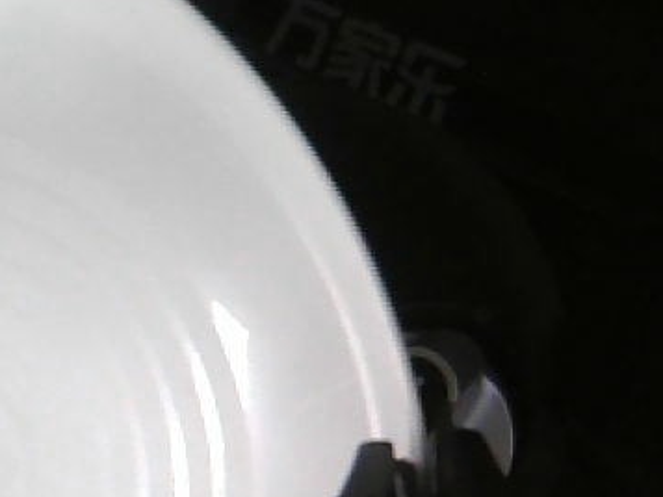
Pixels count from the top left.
The spot at (435,62) and the spot at (344,318): which of them is farther from the lens? the spot at (435,62)
Hey, which is nearer the camera, the spot at (426,345) or the spot at (169,290)? the spot at (169,290)
Pick the nearer of the plate at pixel (43,318) and the spot at (571,323). the plate at pixel (43,318)
From this vantage point, how far off is the spot at (272,23), in cm? 20.7 centimetres
Distance of the spot at (84,386) from the lens, in cm? 14.0 centimetres
Give an estimate of the distance between the spot at (169,290) and the spot at (571,323). Measure in cm. 8.9 centimetres
